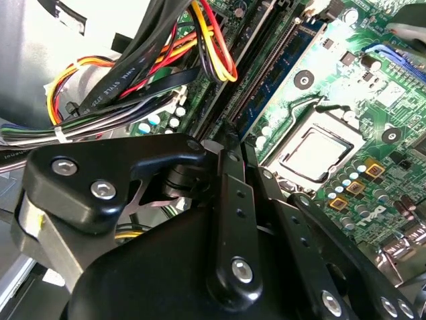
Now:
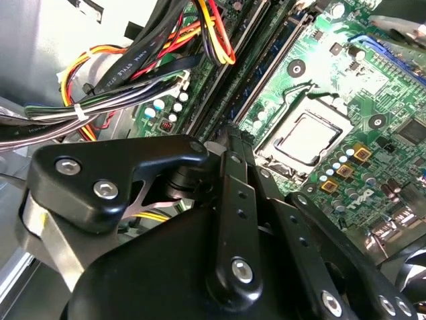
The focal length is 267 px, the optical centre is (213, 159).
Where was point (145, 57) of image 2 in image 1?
[134, 74]
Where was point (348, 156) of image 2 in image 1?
[359, 173]
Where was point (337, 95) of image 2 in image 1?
[348, 108]
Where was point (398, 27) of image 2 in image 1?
[423, 37]
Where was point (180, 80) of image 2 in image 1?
[176, 95]
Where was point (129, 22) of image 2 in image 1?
[117, 34]
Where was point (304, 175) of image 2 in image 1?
[311, 191]
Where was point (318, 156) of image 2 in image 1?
[326, 173]
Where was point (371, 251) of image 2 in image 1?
[382, 269]
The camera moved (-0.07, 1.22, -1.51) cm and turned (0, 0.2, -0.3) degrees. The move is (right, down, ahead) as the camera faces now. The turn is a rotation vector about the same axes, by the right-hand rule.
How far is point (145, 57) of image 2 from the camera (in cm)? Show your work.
Same point in image 1: (134, 74)
Lens distortion: small
With the camera's turn undone = (134, 74) rotated by (0, -0.2, 0.3) degrees = (133, 73)
Disparity in y = 73 - 57 = 16 px
Pixels from centre = 73 - 159 = -86 px
Depth = (focal length * move down - pixels from centre * move ahead) / disparity = (267 * 1.22 - (-86) * (-1.51)) / 16 = (325.74 - 129.86) / 16 = 195.88 / 16 = 12.2 cm
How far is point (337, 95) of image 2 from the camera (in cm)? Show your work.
Same point in image 1: (348, 108)
Lens distortion: small
With the camera's turn undone = (348, 108) rotated by (0, -0.2, 0.3) degrees = (347, 109)
Disparity in y = 109 - 95 = 14 px
Pixels from centre = 109 - 159 = -50 px
Depth = (focal length * move down - pixels from centre * move ahead) / disparity = (267 * 1.22 - (-50) * (-1.51)) / 14 = (325.74 - 75.5) / 14 = 250.24 / 14 = 17.9 cm
